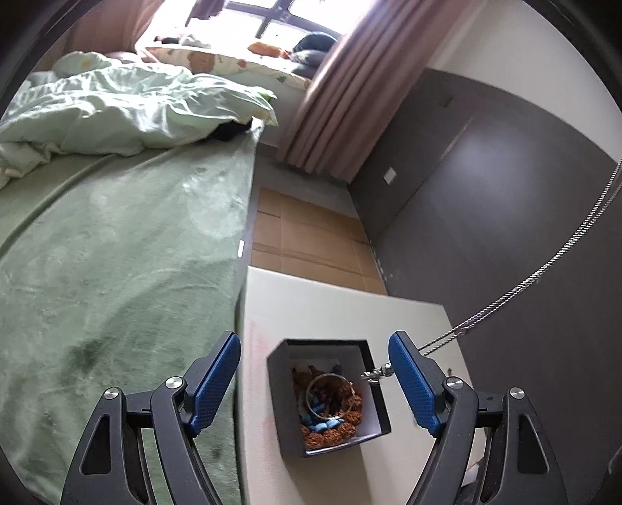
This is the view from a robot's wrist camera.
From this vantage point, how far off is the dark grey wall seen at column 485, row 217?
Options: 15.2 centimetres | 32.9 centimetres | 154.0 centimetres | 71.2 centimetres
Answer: 71.2 centimetres
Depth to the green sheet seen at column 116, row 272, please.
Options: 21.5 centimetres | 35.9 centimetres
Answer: 21.5 centimetres
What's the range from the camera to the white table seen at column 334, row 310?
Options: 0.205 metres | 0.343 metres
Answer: 0.343 metres
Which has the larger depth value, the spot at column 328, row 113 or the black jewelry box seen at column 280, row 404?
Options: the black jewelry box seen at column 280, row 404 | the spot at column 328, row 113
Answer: the spot at column 328, row 113
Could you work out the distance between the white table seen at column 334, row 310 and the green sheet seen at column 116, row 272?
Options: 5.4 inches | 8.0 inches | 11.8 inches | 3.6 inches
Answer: 11.8 inches
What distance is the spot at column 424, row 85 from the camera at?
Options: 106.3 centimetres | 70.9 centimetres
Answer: 106.3 centimetres
